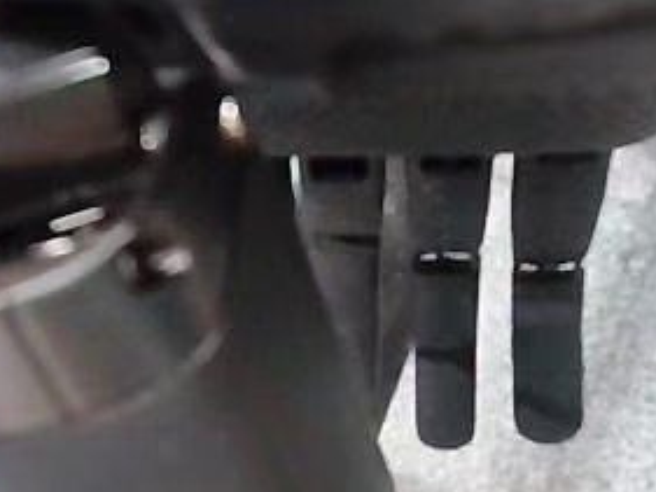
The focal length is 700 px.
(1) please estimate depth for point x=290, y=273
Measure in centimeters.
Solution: 6.4 cm
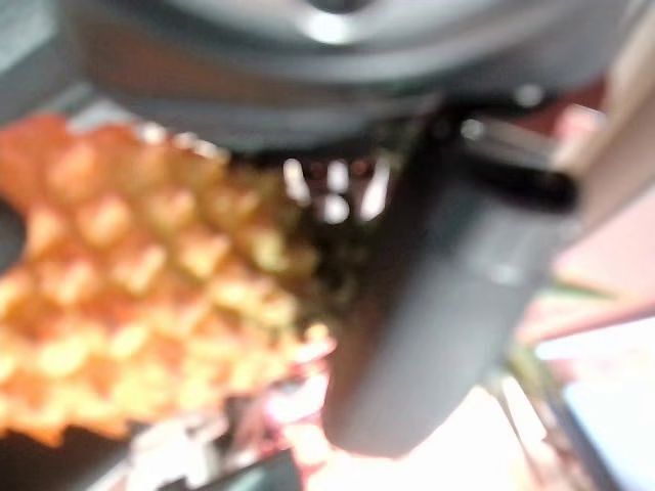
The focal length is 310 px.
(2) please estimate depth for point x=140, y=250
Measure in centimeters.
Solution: 8.6 cm
